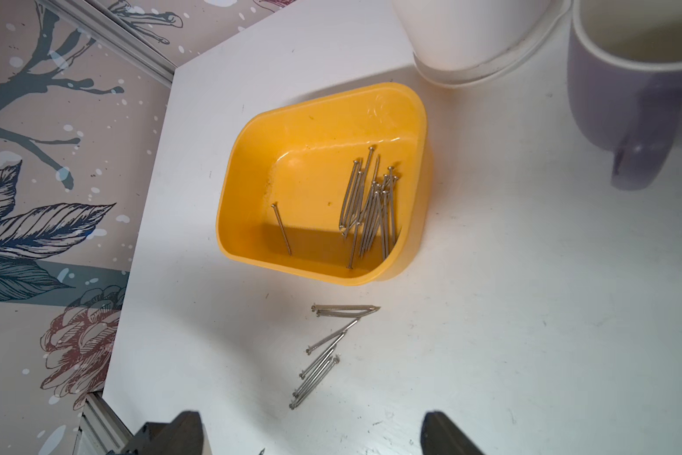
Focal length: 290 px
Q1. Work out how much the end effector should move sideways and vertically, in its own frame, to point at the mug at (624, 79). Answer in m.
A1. right 0.143 meters / up 0.097 meters

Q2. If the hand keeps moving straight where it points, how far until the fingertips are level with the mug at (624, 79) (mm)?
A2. about 93 millimeters

